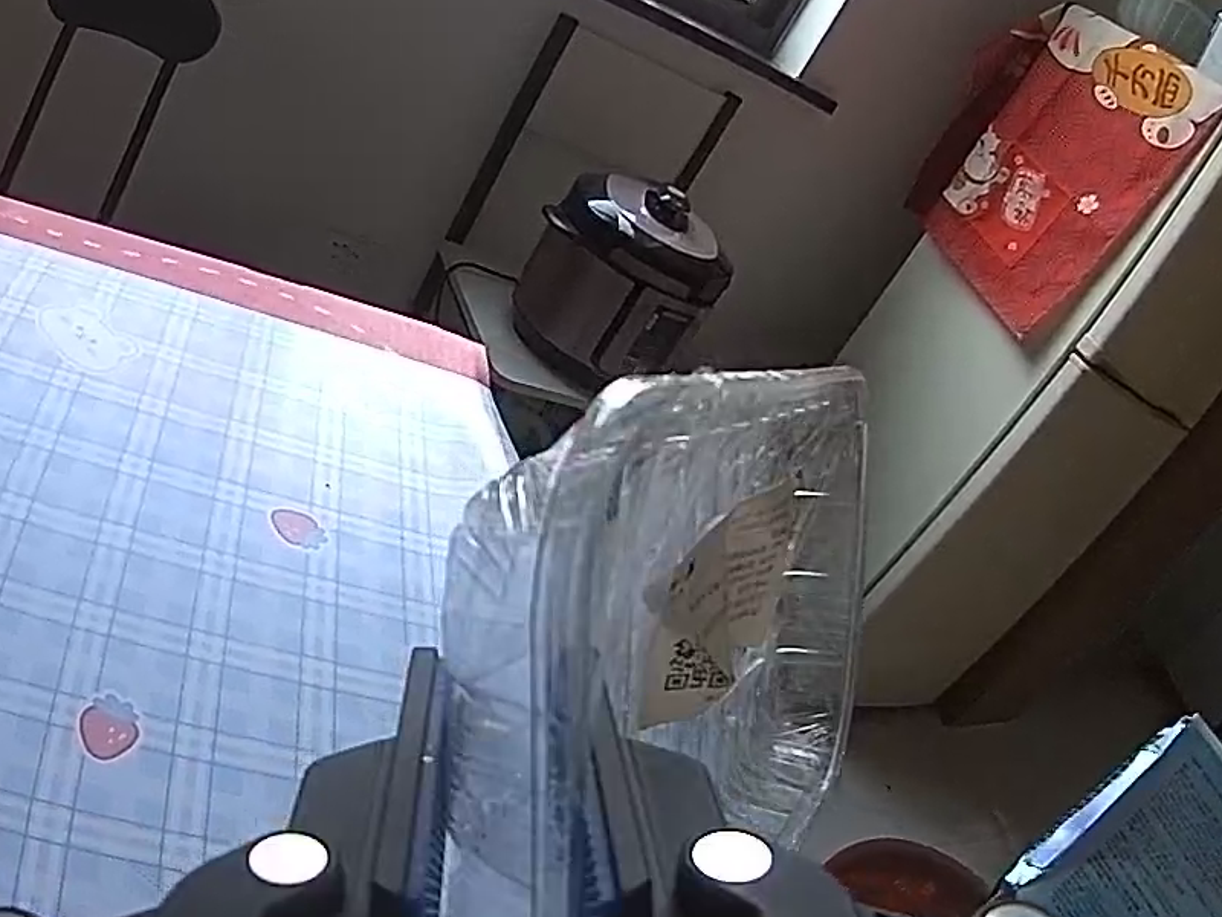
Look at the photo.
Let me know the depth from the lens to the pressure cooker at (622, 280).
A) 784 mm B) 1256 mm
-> B
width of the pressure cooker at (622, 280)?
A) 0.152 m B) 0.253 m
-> B
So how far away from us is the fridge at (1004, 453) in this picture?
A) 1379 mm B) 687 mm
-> A
